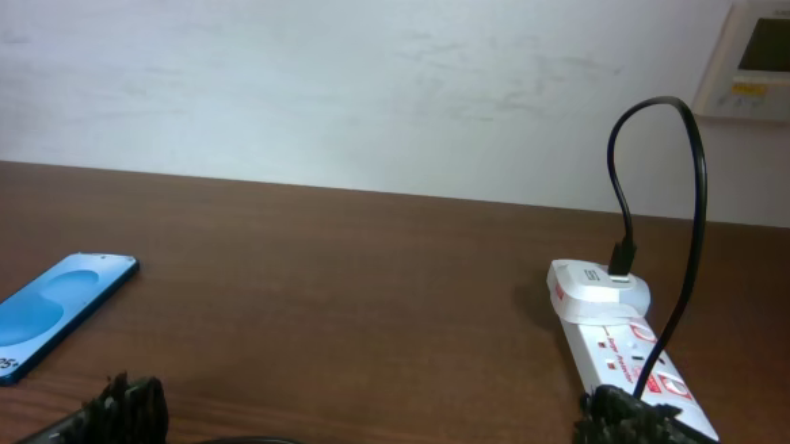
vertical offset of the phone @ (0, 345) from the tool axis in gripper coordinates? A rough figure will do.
Down: 13 cm.
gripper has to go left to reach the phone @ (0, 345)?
yes
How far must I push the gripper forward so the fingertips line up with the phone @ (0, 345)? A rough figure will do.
About 19 cm.
